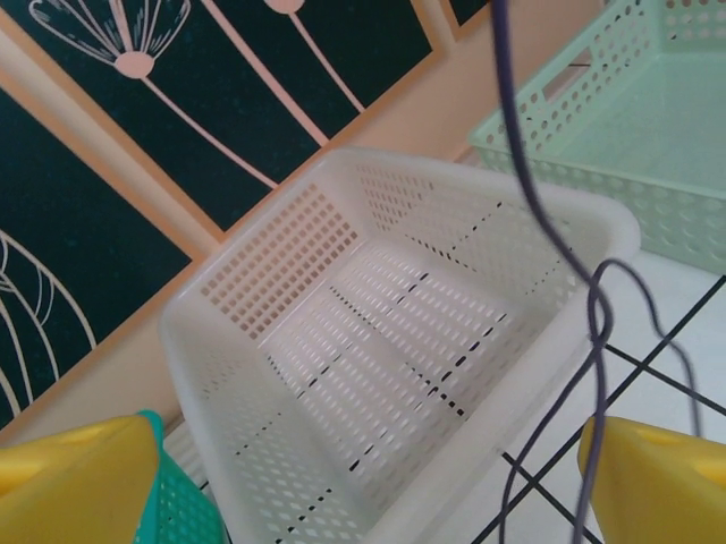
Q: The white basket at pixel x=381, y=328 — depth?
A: roughly 16.2 inches
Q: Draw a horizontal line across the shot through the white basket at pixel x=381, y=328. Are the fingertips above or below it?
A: below
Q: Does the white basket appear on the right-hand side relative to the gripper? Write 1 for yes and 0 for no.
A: 1
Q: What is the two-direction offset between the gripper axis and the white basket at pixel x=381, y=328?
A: right 0.6 inches, down 6.1 inches
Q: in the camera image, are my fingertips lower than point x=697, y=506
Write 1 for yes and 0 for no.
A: 0
